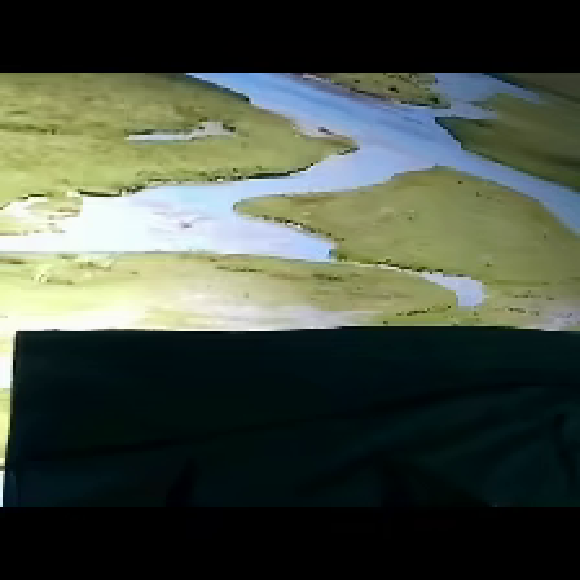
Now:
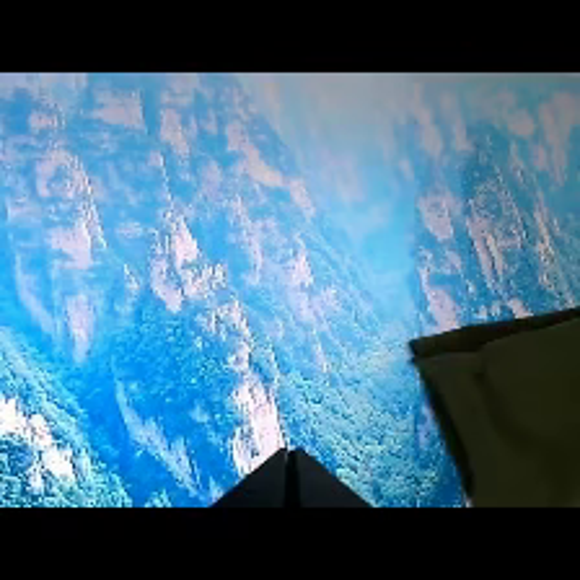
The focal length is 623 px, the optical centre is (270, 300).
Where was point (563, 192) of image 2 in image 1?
out of view
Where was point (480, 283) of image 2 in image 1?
out of view
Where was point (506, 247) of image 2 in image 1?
out of view
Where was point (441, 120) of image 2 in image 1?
out of view
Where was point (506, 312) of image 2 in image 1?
out of view
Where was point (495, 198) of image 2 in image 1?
out of view
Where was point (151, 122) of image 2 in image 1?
out of view
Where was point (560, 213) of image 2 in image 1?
out of view
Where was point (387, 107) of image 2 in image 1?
out of view
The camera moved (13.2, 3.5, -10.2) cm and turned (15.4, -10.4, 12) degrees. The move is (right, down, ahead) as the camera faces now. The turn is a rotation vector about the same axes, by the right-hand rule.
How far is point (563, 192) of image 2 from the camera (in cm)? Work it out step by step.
In image 1: out of view, so can't triangulate
Estimated depth ≈ 50.9 cm
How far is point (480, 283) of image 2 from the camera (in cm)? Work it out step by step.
In image 1: out of view, so can't triangulate
Estimated depth ≈ 45.8 cm
